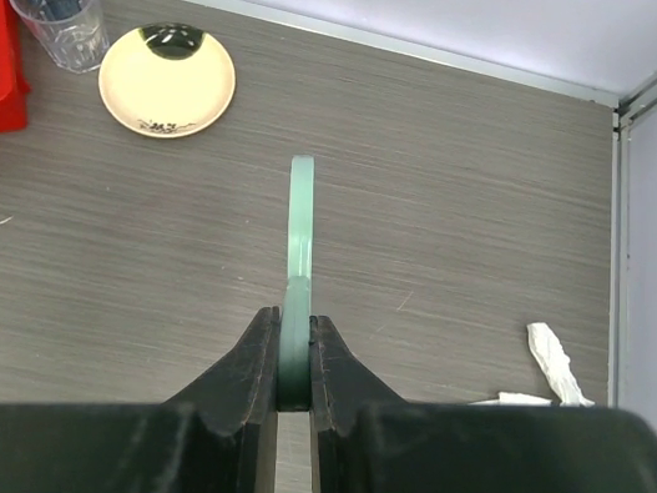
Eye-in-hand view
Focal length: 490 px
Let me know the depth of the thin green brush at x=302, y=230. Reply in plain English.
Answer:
Relative to the camera, the thin green brush at x=302, y=230 sits at a depth of 0.136 m.
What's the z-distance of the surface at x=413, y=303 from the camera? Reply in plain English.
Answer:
The surface at x=413, y=303 lies at roughly 0.529 m from the camera.
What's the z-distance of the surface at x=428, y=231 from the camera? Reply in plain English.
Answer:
From the lens, the surface at x=428, y=231 is about 0.557 m away.
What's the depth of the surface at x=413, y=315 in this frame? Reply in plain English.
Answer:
From where the picture was taken, the surface at x=413, y=315 is about 0.525 m away.
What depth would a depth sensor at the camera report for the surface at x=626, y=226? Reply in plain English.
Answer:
Measured from the camera, the surface at x=626, y=226 is 0.605 m away.
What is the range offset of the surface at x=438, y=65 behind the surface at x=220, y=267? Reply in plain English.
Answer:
Behind the surface at x=220, y=267, at a greater camera distance, sits the surface at x=438, y=65, by 0.120 m.
